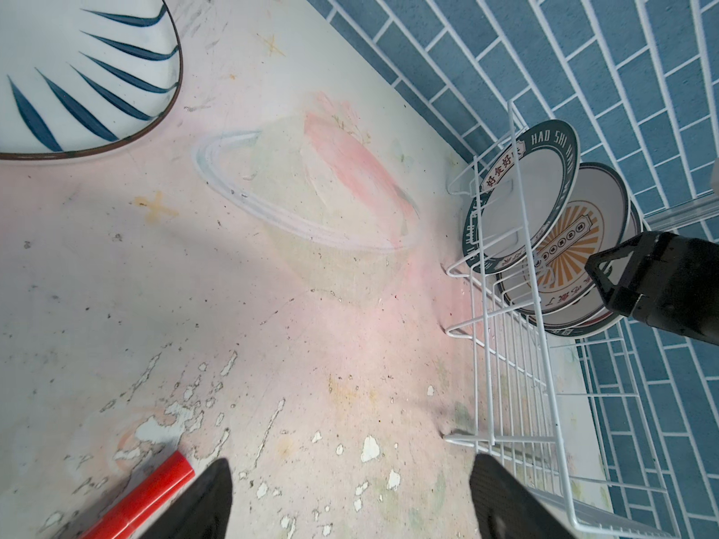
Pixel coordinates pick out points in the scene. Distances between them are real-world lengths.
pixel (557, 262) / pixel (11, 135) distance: 0.533 m.
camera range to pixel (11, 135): 0.160 m.
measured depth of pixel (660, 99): 0.502 m.
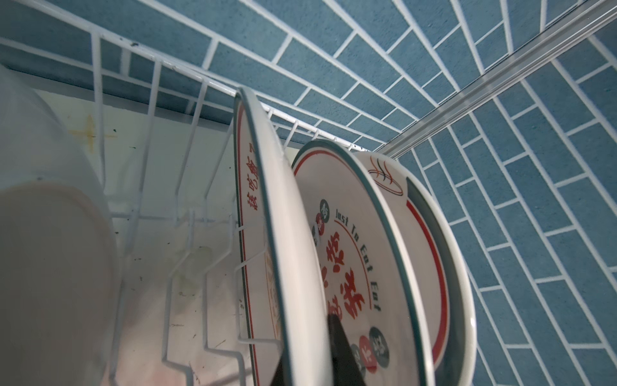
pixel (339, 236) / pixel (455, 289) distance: 0.072 m.
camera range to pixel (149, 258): 0.179 m.
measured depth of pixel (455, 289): 0.114 m.
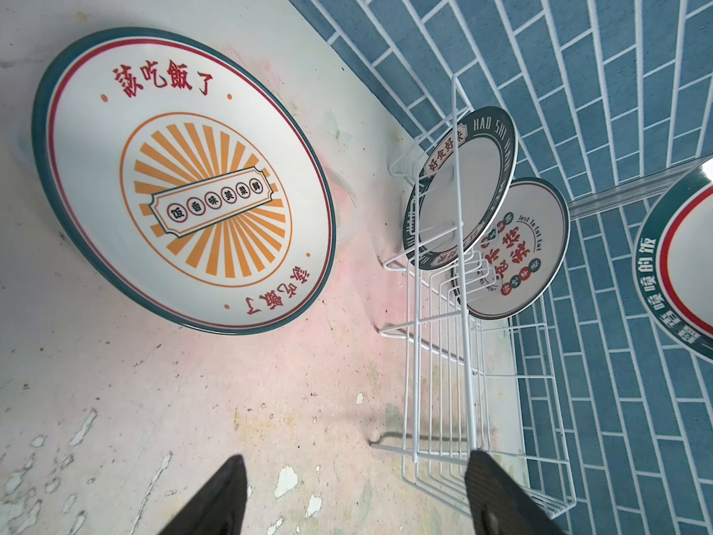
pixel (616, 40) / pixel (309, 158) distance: 0.454 m.
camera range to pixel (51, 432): 0.141 m.
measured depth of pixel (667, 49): 0.437 m.
